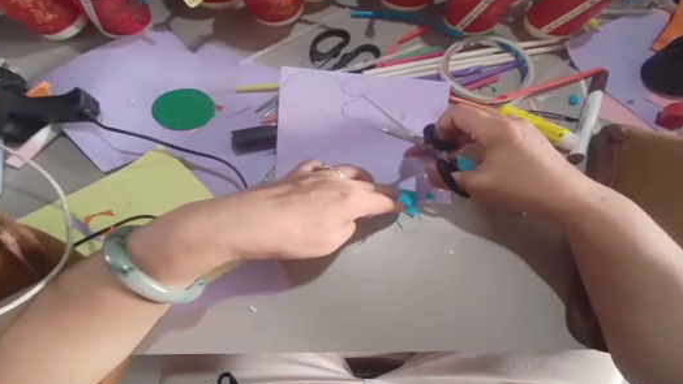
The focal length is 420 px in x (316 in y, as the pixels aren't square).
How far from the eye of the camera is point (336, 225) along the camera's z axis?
0.808 ft

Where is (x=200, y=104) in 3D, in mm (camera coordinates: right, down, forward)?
(-127, -102, 375)

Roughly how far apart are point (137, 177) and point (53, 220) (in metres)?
0.08

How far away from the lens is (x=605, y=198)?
27.1cm

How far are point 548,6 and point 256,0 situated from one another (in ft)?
0.88

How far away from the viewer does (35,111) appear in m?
0.34

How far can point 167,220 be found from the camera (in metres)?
0.22

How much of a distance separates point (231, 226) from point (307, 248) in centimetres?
4.7

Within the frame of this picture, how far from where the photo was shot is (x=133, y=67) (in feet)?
1.27

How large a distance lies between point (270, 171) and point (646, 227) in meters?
0.27

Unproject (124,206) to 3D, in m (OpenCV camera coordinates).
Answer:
(-0.177, 0.017, 0.330)

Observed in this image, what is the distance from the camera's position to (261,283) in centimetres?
30.4

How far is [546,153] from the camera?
0.29 metres

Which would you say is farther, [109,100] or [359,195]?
[109,100]

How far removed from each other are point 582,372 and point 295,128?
18.69 inches

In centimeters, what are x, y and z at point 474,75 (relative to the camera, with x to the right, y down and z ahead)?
(12.3, -14.3, 41.3)

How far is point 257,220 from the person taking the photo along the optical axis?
0.731 ft

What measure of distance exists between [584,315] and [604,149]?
18.2cm

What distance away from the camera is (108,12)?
0.36 m
